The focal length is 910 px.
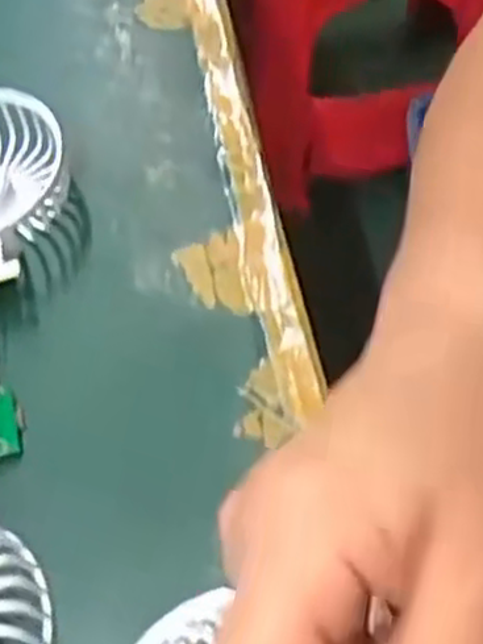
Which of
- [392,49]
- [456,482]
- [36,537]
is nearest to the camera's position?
[456,482]

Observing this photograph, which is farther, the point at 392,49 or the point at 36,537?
the point at 392,49

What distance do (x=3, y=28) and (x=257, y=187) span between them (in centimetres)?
20.7

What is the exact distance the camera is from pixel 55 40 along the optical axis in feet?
1.671

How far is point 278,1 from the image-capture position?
104.1 cm

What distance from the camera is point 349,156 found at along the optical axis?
1249mm

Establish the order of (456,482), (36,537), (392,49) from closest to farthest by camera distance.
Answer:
(456,482)
(36,537)
(392,49)

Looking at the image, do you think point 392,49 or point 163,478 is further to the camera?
point 392,49

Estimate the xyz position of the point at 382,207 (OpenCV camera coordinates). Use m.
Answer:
(0.216, -0.178, 1.407)

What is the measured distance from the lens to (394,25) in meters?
1.089

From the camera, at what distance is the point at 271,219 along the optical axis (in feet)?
1.367

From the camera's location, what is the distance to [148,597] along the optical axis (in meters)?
0.405

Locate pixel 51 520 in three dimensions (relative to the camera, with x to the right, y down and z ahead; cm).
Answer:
(-8.3, 8.5, 40.5)

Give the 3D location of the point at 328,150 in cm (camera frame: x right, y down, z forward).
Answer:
(11.8, -23.4, 123.1)

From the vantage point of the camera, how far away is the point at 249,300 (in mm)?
396

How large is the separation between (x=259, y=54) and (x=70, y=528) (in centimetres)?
81.4

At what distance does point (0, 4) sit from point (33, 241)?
0.620 feet

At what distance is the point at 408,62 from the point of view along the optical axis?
3.743 feet

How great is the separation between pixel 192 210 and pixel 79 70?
0.431 ft

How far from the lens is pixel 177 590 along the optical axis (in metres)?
0.409

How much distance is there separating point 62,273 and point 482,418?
0.909 ft

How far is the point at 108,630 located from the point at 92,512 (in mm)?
48
